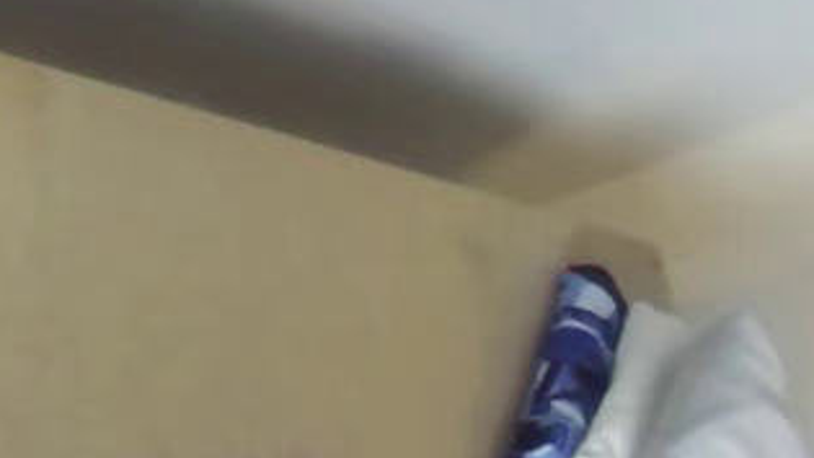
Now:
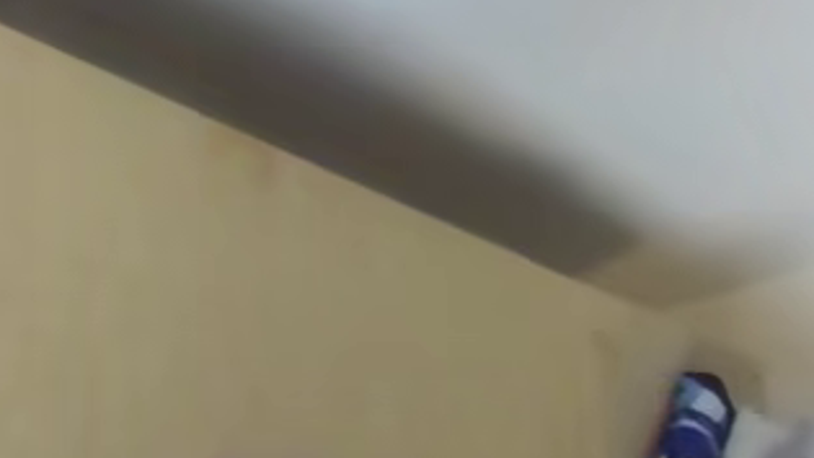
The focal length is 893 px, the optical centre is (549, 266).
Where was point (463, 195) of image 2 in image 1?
[324, 95]
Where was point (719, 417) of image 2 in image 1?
[608, 314]
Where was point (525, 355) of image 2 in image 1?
[375, 268]
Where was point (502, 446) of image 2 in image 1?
[352, 375]
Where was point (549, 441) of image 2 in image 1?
[409, 362]
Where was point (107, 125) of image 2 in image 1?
out of view
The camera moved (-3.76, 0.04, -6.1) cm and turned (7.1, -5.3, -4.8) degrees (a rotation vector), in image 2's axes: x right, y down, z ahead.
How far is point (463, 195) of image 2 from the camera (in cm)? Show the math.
Same point in image 1: (324, 95)
Lens distortion: too large to triangulate
Depth ≈ 87.2 cm
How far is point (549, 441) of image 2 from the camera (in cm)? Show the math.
Same point in image 1: (409, 362)
Lens distortion: small
Without the rotation = (409, 362) rotated by (-7.1, 5.3, 4.8) degrees = (478, 466)
Shift in x = 478 − 549 = -71 px
Pixels from centre = 478 − 549 = -71 px
Depth = (focal length × move right − pixels from centre × move ahead) / shift = (893 × (-3.76) − (-71) × (-6.1)) / (-71) = (-3357.68 − 433.1) / (-71) = -3790.78 / (-71) = 53.4 cm
